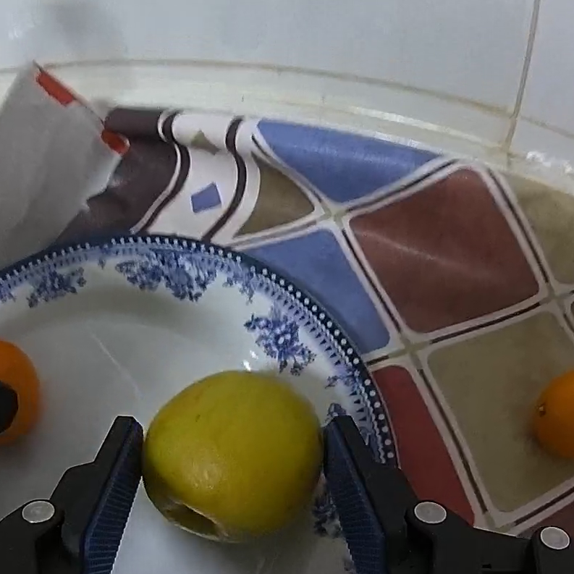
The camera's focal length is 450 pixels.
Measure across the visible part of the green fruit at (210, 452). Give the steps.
Physical size ≈ 4.5 cm
Edge pixels: (144, 445), (321, 466)
Apparent size = √((321 − 144)² + (466 − 445)²) = 178 px
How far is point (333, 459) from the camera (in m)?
0.10
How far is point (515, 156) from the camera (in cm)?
15.3
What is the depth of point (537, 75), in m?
0.13
